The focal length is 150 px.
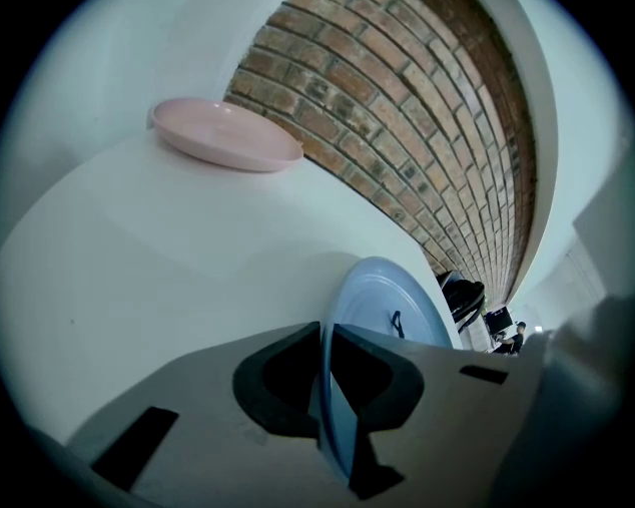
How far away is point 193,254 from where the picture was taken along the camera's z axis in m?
0.089

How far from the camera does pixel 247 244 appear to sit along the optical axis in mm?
121

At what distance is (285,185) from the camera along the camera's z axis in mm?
209

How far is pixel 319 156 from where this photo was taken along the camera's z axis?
347 mm

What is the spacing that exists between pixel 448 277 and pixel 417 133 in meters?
0.878

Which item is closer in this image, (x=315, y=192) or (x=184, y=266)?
(x=184, y=266)

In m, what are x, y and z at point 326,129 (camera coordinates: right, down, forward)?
(0.019, -0.295, 0.297)

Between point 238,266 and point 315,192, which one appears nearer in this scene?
point 238,266

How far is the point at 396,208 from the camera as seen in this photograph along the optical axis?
0.466 metres

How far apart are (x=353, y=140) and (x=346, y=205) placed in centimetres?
18.2

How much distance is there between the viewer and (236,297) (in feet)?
0.308

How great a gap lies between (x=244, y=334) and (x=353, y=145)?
0.424 metres

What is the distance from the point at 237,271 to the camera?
0.104 meters

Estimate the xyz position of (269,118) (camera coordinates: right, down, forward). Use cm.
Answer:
(-11.2, -31.3, 27.1)

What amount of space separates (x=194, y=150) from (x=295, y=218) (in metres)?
0.138

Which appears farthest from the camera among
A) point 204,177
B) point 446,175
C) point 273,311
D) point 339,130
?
point 446,175

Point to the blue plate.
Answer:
(387, 303)

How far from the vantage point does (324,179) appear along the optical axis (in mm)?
321
